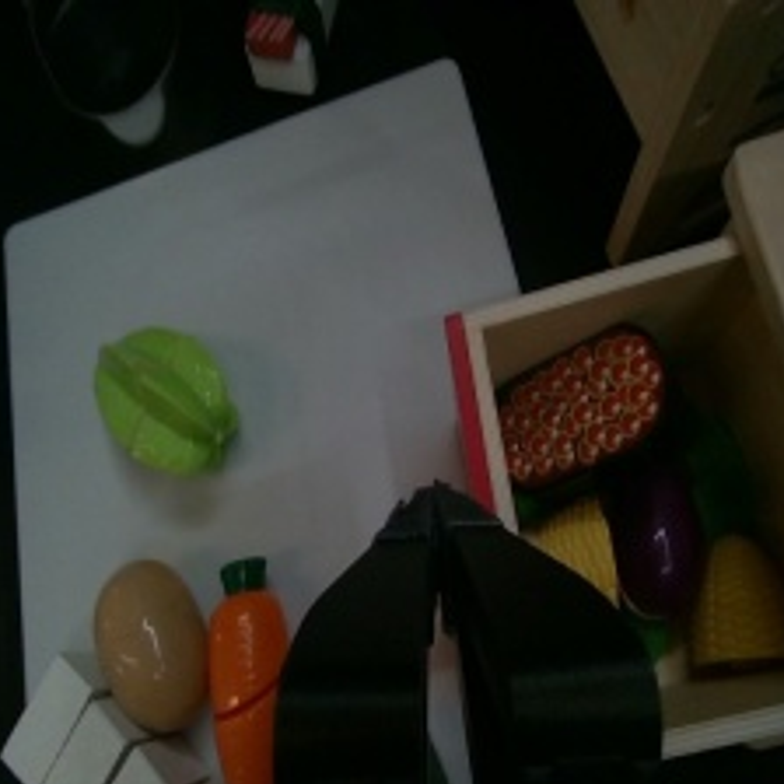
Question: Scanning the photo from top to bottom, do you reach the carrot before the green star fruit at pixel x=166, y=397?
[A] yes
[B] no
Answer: [B] no

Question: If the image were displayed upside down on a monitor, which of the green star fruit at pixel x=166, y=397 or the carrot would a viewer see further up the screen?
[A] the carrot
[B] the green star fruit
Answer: [A] the carrot

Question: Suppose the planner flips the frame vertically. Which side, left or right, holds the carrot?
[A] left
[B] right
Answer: [A] left

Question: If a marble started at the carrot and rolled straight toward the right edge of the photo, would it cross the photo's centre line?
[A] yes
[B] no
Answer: [A] yes

